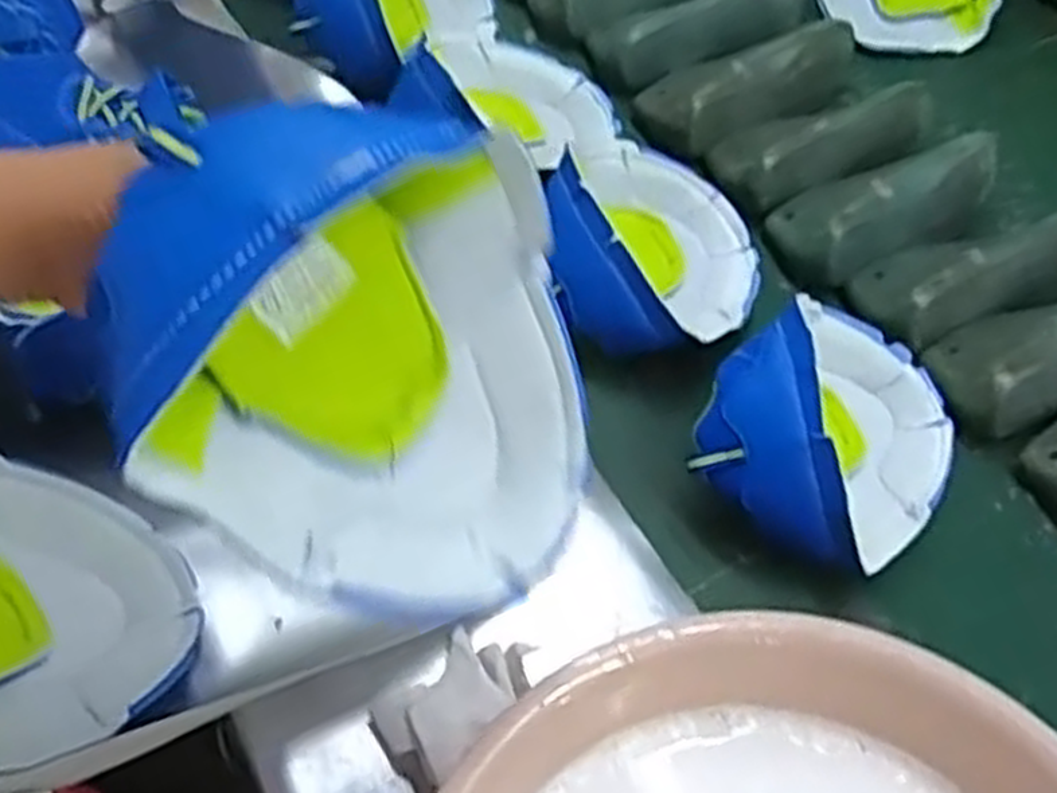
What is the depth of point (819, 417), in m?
0.629
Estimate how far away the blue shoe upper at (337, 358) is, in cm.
39.5
